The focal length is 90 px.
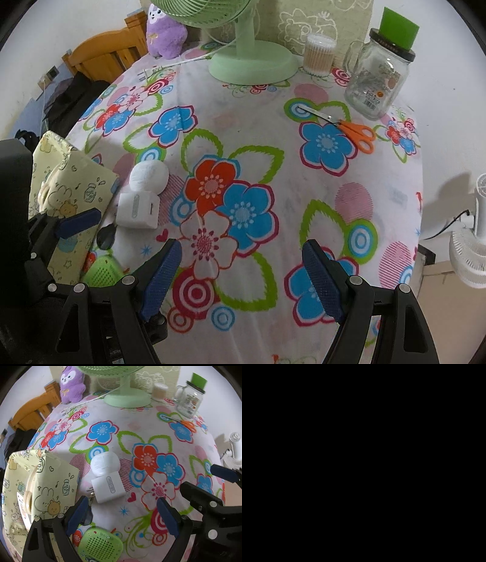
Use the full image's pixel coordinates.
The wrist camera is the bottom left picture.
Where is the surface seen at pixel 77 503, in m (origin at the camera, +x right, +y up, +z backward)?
(-0.050, -0.036, -0.091)

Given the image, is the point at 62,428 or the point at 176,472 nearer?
the point at 176,472

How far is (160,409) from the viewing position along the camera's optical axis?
245 millimetres

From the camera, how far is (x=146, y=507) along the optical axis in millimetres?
147

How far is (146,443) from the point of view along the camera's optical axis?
0.628ft

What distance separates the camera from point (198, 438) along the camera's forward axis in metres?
0.202

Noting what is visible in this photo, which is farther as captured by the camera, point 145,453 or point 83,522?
point 145,453

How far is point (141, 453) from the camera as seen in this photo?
18.3 cm

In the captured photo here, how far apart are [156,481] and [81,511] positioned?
133mm

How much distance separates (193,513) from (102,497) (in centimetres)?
18.6

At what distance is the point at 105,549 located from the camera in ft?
0.372

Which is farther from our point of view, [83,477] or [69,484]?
[83,477]

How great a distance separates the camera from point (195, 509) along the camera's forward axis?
0.449ft

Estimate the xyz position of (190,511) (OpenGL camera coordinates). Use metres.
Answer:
(0.139, -0.083, -0.137)

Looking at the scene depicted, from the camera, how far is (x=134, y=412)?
233 mm

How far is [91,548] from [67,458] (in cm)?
19.2

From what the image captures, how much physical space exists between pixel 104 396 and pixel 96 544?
1.503 ft

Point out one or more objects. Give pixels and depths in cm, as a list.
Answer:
- fan (128,398): 23.6 cm
- floral table (151,438): 19.6 cm
